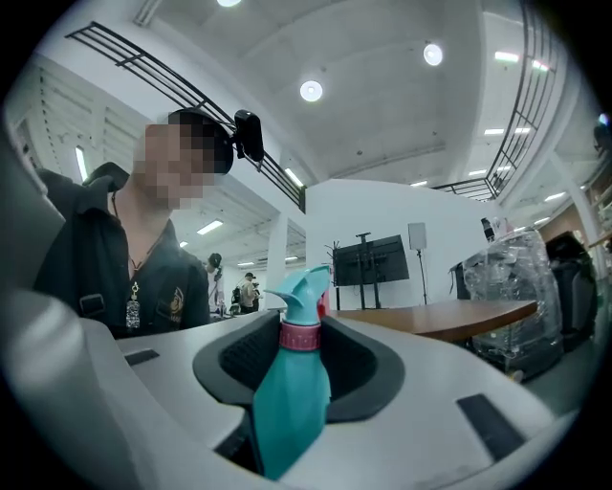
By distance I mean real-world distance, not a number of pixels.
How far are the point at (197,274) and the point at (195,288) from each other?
Estimated: 1.6 inches.
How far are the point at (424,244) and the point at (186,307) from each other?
Estimated: 87.4 inches.
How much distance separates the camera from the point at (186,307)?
About 11.6 inches.
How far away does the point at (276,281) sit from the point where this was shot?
I'd estimate 94.4 inches.
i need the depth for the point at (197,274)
The point at (197,274) sits about 13.6 inches away.
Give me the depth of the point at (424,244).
About 60.0 inches from the camera.
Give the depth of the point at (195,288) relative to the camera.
Close to 13.0 inches.
